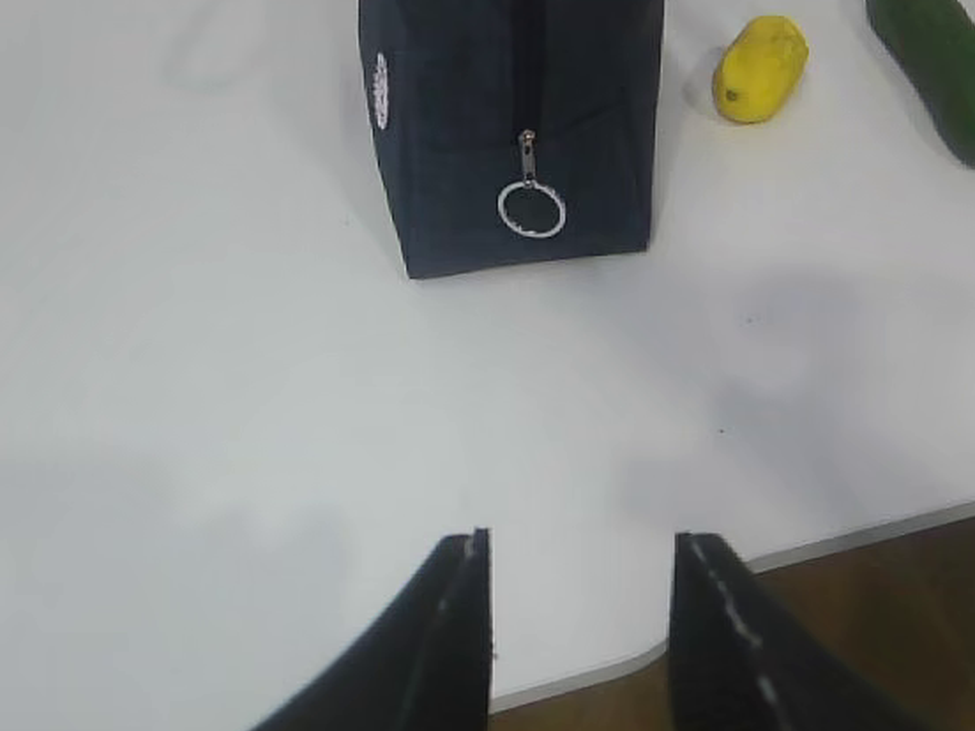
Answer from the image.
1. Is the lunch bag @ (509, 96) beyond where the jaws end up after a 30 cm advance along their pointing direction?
no
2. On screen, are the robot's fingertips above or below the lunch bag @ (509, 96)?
below
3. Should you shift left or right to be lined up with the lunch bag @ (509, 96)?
left
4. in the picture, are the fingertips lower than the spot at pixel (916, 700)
no
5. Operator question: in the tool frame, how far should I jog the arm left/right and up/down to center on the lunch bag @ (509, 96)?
2.6 cm to the left, then 5.0 cm up
